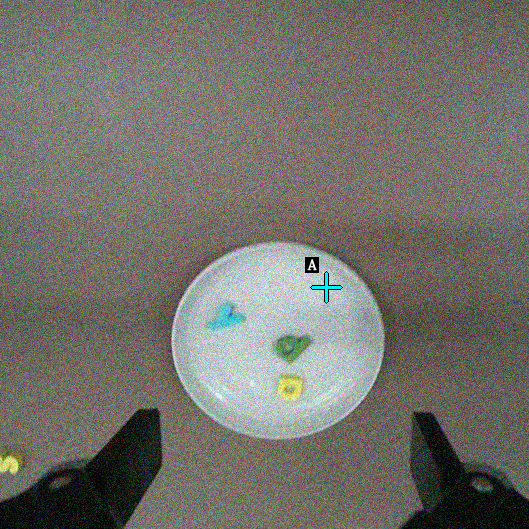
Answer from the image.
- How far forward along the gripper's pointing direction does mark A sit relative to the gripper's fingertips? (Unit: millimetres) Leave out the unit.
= 244
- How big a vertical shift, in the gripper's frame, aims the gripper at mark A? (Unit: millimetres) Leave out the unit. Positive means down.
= -12
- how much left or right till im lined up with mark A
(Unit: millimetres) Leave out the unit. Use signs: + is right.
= 21
